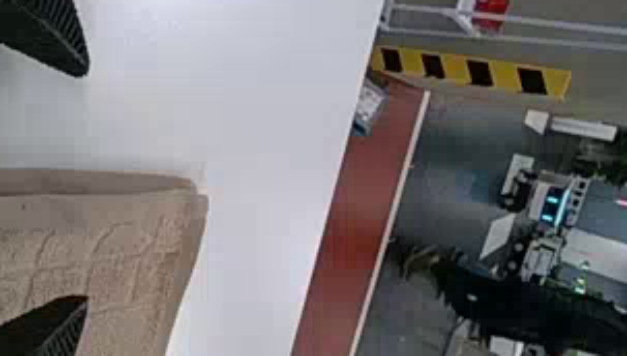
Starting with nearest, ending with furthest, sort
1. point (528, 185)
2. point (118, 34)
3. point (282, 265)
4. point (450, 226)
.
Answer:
point (118, 34) → point (282, 265) → point (450, 226) → point (528, 185)

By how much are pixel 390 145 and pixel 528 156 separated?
5165 mm

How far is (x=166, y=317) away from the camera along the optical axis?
265 millimetres

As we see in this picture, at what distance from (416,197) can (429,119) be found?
0.61 meters

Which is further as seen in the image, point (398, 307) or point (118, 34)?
point (398, 307)

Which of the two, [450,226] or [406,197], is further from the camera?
[450,226]

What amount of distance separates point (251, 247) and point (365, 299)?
2955 mm

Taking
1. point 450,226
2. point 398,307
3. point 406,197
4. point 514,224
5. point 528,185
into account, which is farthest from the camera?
point 514,224

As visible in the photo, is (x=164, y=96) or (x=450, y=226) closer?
(x=164, y=96)

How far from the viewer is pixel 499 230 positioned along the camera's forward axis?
6911mm

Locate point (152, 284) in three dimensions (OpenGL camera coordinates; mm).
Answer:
(-94, -62, -252)

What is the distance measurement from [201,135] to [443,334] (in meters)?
6.04

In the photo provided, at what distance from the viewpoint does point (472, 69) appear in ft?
6.08

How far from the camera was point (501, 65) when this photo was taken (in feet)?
5.85

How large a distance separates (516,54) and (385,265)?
6.259ft

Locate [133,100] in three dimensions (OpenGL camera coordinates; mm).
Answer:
(-93, 40, -223)

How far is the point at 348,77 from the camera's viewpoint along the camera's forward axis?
0.39 m

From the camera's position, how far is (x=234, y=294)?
34.4cm

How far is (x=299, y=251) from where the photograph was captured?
40.6 cm

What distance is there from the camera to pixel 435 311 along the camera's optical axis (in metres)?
5.02

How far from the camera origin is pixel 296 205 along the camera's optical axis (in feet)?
1.25

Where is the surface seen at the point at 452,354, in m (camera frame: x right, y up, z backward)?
(1.900, -2.459, -6.388)

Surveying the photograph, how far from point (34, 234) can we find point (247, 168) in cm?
15.3
